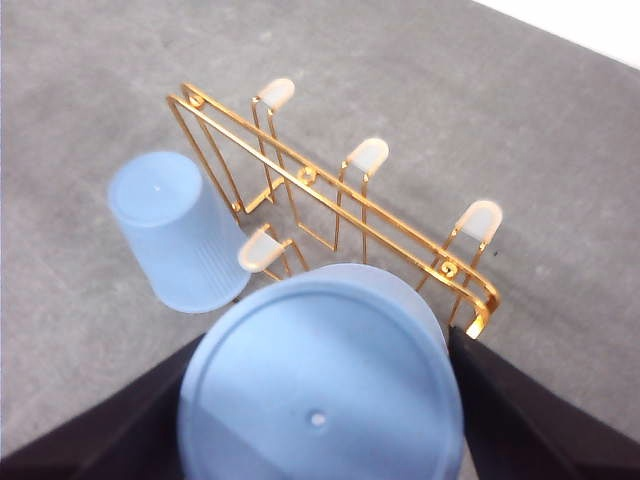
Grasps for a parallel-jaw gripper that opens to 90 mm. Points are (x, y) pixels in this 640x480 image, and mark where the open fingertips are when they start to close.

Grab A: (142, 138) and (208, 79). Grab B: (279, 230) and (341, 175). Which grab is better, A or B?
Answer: B

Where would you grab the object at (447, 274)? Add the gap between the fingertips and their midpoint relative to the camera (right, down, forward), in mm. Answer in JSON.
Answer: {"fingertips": [[324, 270], [402, 206]], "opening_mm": 60, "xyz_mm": [20, -1, 254]}

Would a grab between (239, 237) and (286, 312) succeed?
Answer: Yes

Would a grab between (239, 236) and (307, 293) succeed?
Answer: Yes

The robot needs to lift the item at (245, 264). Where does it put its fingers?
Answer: [[243, 234], [297, 297]]

